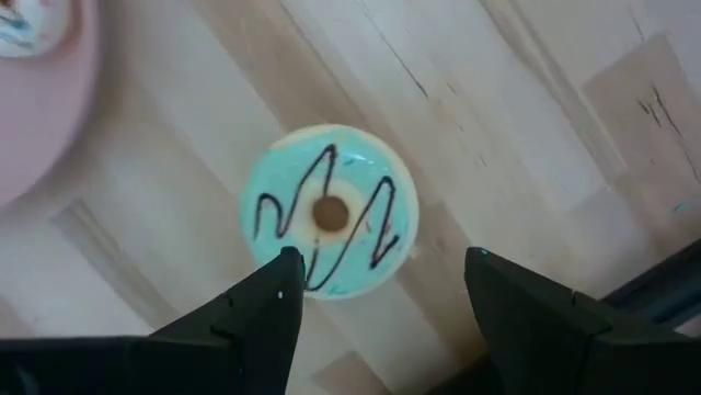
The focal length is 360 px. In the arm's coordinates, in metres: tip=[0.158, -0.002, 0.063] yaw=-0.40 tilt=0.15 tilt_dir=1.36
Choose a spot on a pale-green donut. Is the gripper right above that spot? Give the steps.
Pale-green donut: at (329, 214)
Spot straight below the gripper: (378, 219)
Gap right in the image ≈ -0.021 m
Gap up in the image ≈ 0.002 m
Image right, in the arm's axes = (cos(yaw), sin(yaw)) = (cos(-0.40), sin(-0.40)) = (0.921, -0.389)
Image up, in the arm's axes = (-sin(yaw), cos(yaw)) = (0.389, 0.921)
Move = gap right × image right + gap up × image up = -0.021 × (0.921, -0.389) + 0.002 × (0.389, 0.921) = (-0.019, 0.010) m
New position = tip + move = (0.158, -0.002) + (-0.019, 0.010) = (0.139, 0.008) m
Length of the move = √((-0.019)² + 0.010²) = 0.021 m
Lined up (within 0.02 m)? 0.021 ≥ 0.02, so no
